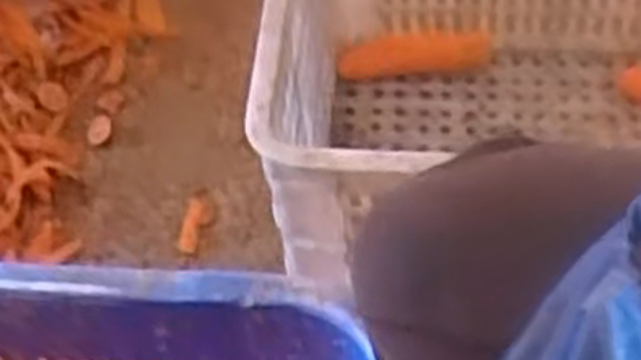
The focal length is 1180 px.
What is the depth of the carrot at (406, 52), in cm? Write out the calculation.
Edge pixels: (337, 59), (492, 48)
Physical size: about 14.5 cm
Size in the image = sqrt((492 - 337)^2 + (59 - 48)^2) = 155 px
Depth = focal length * physical size / size in the image = 1180 * 14.5 / 155 = 110.4 cm
